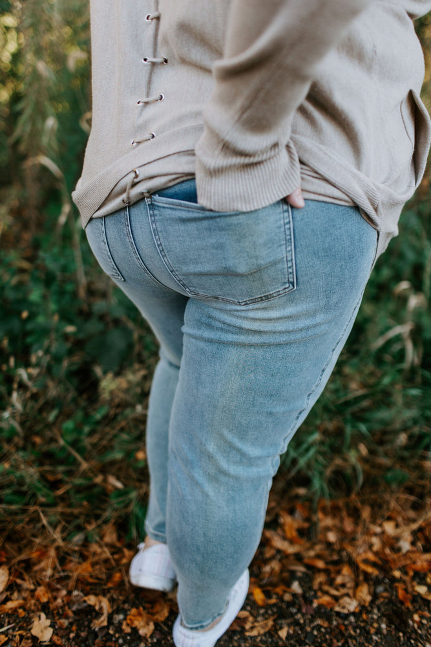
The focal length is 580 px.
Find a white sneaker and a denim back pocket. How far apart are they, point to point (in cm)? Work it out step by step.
White sneaker: pixel (152, 568), depth ≈ 111.4 cm
Denim back pocket: pixel (226, 250), depth ≈ 64.0 cm
Gap across the image ≈ 56.8 cm
Depth gap = 111.4 − 64.0 = 47.4 cm
Total distance = √(gap across the image² + depth gap²) = √(56.8² + 47.4²) = 74.0 cm
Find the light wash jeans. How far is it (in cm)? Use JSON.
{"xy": [229, 358], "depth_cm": 71.5}
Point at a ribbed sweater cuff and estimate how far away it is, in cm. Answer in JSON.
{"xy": [245, 178], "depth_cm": 60.9}
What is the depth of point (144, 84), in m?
0.69
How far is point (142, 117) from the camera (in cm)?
68.3
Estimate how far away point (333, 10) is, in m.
0.53
